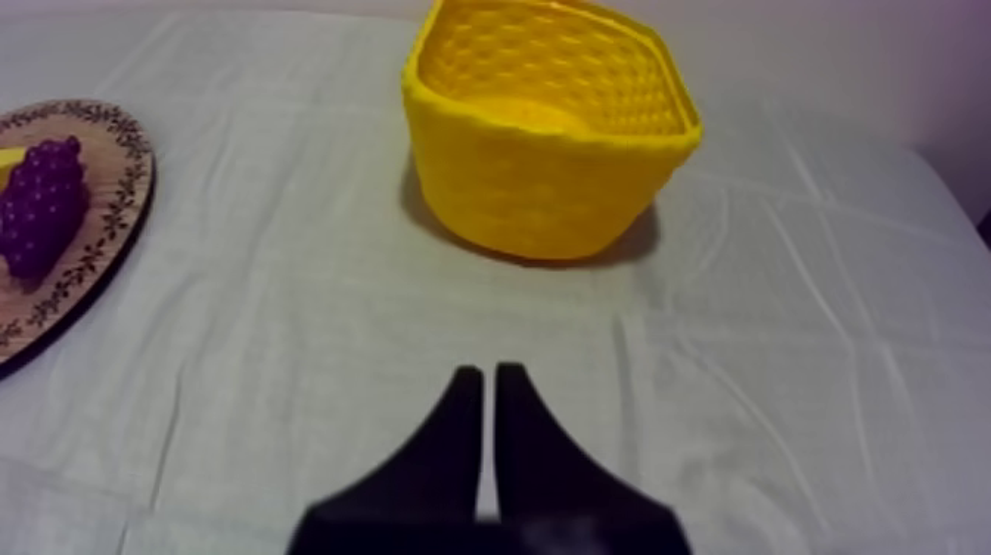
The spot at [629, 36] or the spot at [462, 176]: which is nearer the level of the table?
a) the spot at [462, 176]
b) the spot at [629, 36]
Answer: a
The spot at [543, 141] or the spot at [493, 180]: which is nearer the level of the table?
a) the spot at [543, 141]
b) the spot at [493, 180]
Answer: b
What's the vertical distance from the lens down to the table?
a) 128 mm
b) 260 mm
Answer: b
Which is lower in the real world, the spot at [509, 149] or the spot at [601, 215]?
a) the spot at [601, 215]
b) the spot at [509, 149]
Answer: a
